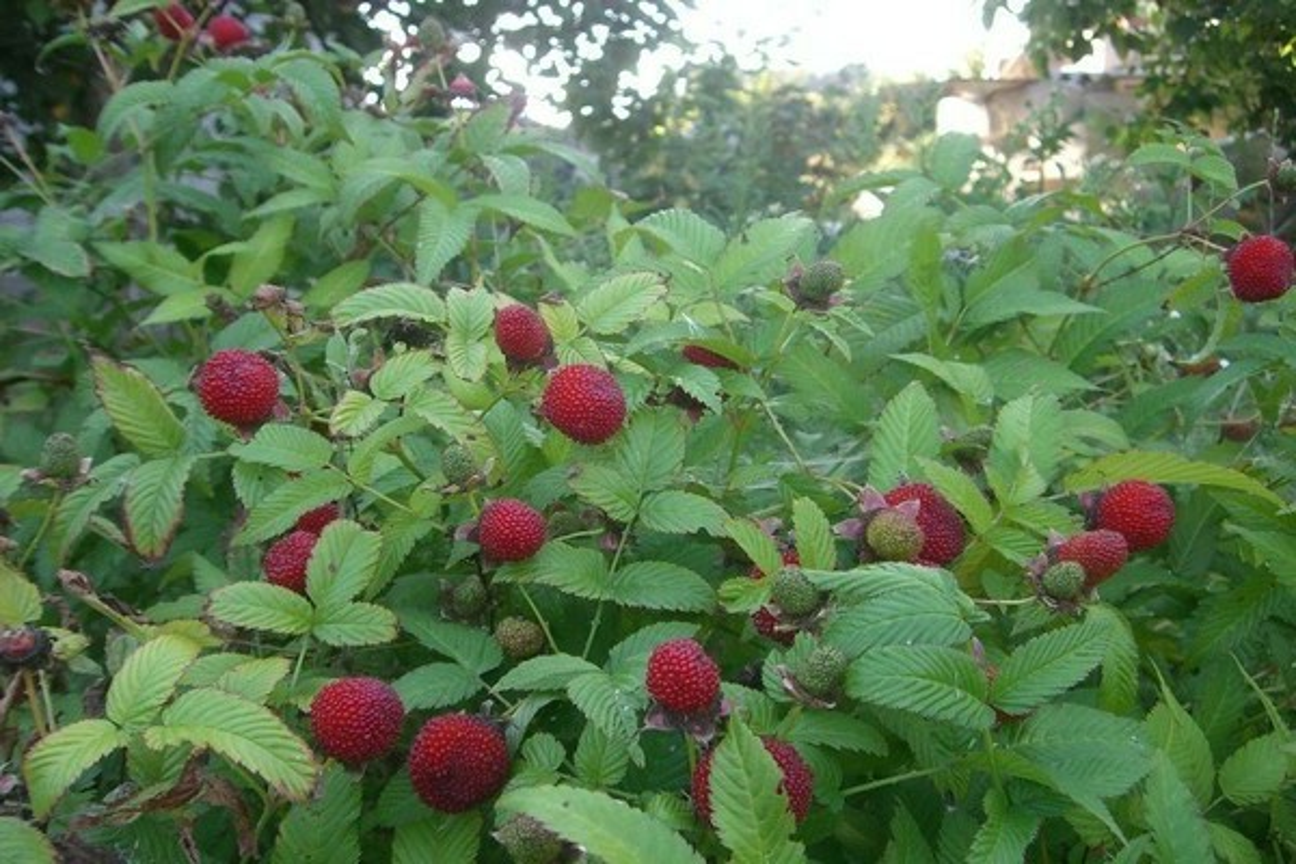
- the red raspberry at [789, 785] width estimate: 1.1 inches
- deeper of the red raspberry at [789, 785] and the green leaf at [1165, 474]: the green leaf
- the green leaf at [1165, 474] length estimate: 2.4 inches
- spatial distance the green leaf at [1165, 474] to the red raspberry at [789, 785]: 6.9 inches
